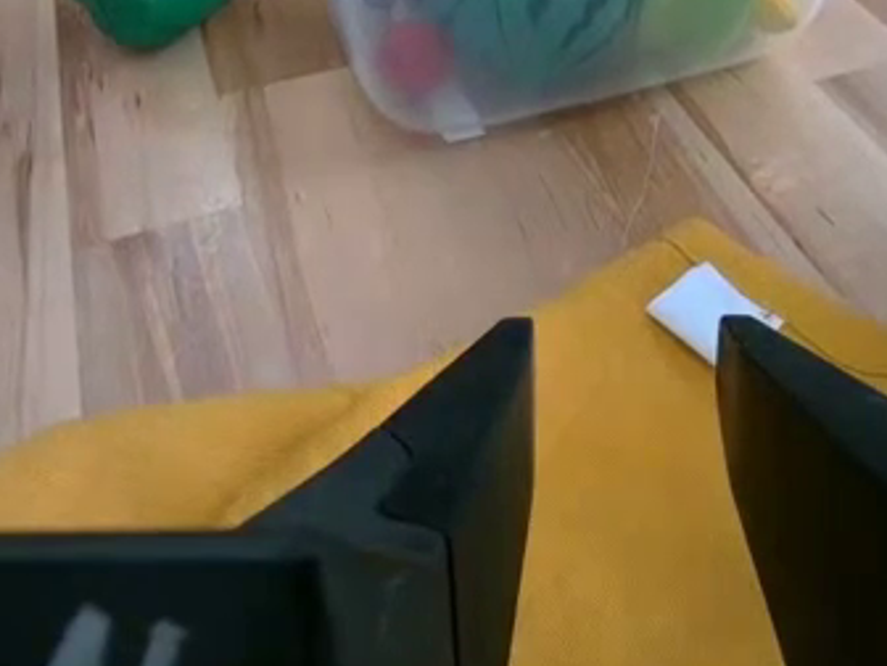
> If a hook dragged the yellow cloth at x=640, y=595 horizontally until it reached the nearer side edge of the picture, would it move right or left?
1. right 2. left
1.
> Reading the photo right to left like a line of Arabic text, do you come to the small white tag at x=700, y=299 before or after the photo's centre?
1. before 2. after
1.
